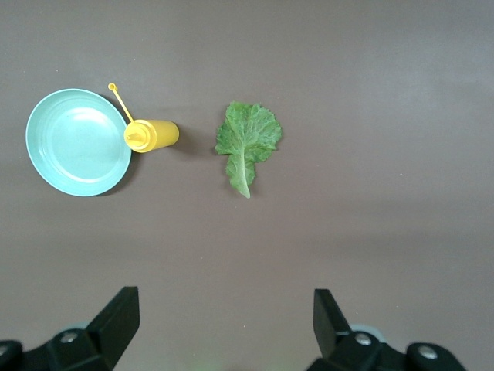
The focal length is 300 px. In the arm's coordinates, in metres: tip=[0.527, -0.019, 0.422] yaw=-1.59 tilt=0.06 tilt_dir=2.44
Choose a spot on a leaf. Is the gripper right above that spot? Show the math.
Leaf: pixel (249, 134)
Spot straight below the gripper: (248, 183)
Error right in the image ~ 0.003 m
Error up in the image ~ 0.091 m
Image right, in the arm's axes = (cos(yaw), sin(yaw)) = (cos(-1.59), sin(-1.59)) = (-0.019, -1.000)
Image up, in the arm's axes = (-sin(yaw), cos(yaw)) = (1.000, -0.019)
Move = error right * image right + error up * image up = 0.003 * (-0.019, -1.000) + 0.091 * (1.000, -0.019) = (0.091, -0.005) m
Goal = tip + move = (0.527, -0.019) + (0.091, -0.005) = (0.618, -0.024) m
Length of the move = sqrt(0.091**2 + (-0.005)**2) = 0.091 m
Lined up (within 0.02 m)? 0.091 >= 0.02, so no
